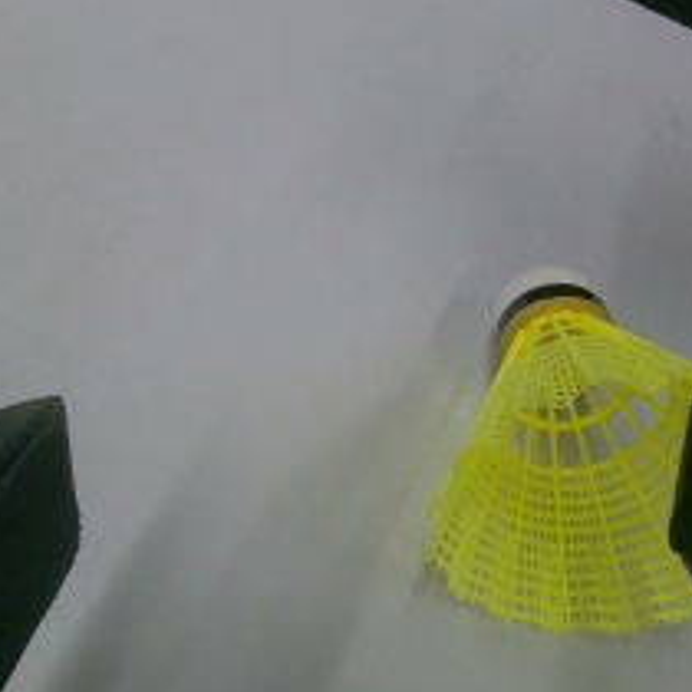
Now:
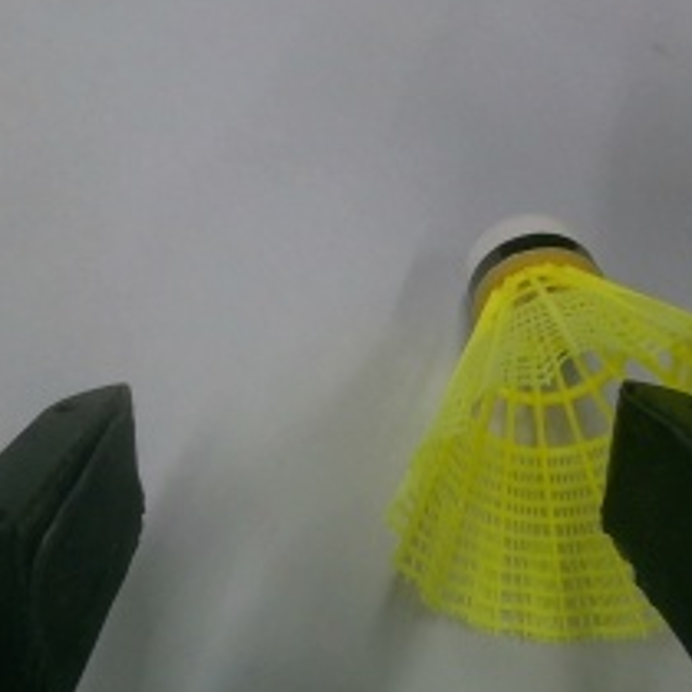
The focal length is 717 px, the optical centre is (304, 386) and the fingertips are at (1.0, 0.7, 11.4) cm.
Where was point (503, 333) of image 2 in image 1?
[530, 366]
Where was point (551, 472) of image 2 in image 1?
[562, 489]
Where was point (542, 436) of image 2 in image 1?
[555, 458]
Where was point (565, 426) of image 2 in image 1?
[575, 450]
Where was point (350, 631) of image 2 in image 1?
[377, 614]
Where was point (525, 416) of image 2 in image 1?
[541, 440]
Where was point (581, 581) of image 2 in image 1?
[584, 583]
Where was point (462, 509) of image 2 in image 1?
[485, 514]
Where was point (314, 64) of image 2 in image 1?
[369, 117]
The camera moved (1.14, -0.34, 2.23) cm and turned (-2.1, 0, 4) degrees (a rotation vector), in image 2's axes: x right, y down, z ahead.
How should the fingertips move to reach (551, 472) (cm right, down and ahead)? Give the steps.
Same point in image 1: (562, 489)
Lens distortion: small
Without the rotation = (562, 489) rotated by (2.1, 0, -4) degrees = (567, 444)
Parallax in y = 444 - 472 = -28 px
Pixels from centre = 444 - 386 = 58 px
Depth = (focal length × move down - pixels from centre × move ahead) / parallax = (717 × (-0.34) - 58 × 2.23) / (-28) = (-243.78 - 129.34) / (-28) = -373.12 / (-28) = 13.3 cm
Right of the camera = (x - centre x) × depth / focal length = (551 - 304) × 13.3 / 717 = 4.6 cm
Down from the camera = (y - centre y) × depth / focal length = (472 - 386) × 13.3 / 717 = 1.6 cm
From the fingertips = (right, down, depth) - fingertips = (4.6, 1.6, 13.3) - (1.0, 0.7, 11.4) = (3.6, 0.9, 1.9) cm
Between the fingers? no
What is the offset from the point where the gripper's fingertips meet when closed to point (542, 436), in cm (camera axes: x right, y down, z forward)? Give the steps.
Same point in image 1: (555, 458)
Lens distortion: small
Without the rotation = (555, 458) rotated by (2.1, 0, -4) degrees = (558, 414)
Parallax in y = 414 - 436 = -22 px
Pixels from centre = 414 - 386 = 28 px
Depth = (focal length × move down - pixels from centre × move ahead) / parallax = (717 × (-0.34) - 28 × 2.23) / (-22) = (-243.78 - 62.44) / (-22) = -306.22 / (-22) = 13.9 cm
Right of the camera = (x - centre x) × depth / focal length = (542 - 304) × 13.9 / 717 = 4.6 cm
Down from the camera = (y - centre y) × depth / focal length = (436 - 386) × 13.9 / 717 = 1.0 cm
From the fingertips = (right, down, depth) - fingertips = (4.6, 1.0, 13.9) - (1.0, 0.7, 11.4) = (3.6, 0.3, 2.5) cm
Between the fingers? no
